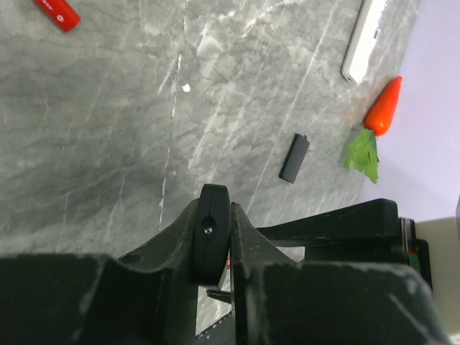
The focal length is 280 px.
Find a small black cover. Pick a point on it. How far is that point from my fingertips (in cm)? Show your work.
Where the fingertips would meet: at (217, 207), depth ≈ 14.9 cm
Small black cover: at (294, 157), depth ≈ 33.9 cm
Forward = object depth - fingertip depth = 33.9 - 14.9 = 19.0 cm
Right of the fingertips ≈ 8.4 cm
Down from the fingertips ≈ -3.8 cm
Total distance = √(forward² + right² + down²) = √(19.0² + 8.4² + (-3.8)²) = 21.1 cm
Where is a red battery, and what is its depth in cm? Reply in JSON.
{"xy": [59, 11], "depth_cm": 11.9}
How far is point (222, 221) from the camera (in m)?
0.108
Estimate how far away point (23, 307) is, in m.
0.031
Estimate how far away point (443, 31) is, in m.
0.578
